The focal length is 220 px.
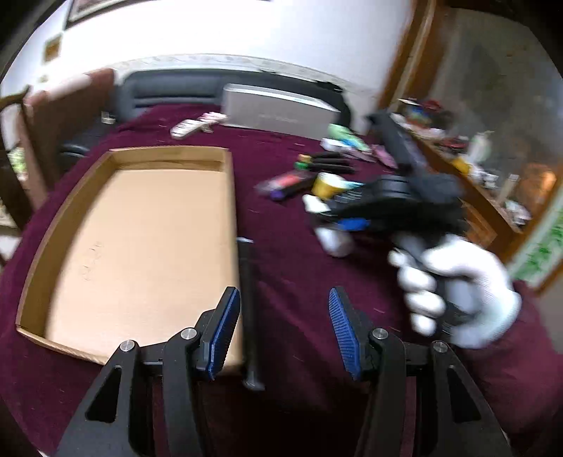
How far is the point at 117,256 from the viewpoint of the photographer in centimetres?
17.1

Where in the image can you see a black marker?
(251, 309)

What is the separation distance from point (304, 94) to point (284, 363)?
5.229 feet

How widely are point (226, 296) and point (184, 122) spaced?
513 millimetres

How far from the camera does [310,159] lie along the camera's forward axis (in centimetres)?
41.7

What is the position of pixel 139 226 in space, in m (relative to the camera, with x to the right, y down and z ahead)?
(-0.158, -0.012, 0.204)

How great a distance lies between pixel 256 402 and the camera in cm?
12.3

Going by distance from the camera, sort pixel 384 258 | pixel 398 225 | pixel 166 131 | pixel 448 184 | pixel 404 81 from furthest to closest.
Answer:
pixel 404 81 > pixel 166 131 > pixel 384 258 > pixel 398 225 > pixel 448 184

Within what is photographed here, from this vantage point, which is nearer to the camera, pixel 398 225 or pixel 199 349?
pixel 199 349

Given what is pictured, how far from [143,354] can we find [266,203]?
0.830ft

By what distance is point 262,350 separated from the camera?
0.506 ft

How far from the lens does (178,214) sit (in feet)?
0.761

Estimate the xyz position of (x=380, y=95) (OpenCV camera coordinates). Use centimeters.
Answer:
(77.7, -111.8, 130.3)

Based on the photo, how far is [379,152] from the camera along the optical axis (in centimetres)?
56.0

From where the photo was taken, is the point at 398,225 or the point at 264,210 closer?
the point at 398,225

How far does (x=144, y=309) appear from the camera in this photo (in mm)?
148

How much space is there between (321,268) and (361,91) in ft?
5.935

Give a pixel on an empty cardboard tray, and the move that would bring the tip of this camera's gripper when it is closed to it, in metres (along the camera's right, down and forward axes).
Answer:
(141, 242), offset (-0.145, -0.030, 0.061)

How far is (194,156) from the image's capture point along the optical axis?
0.278 metres
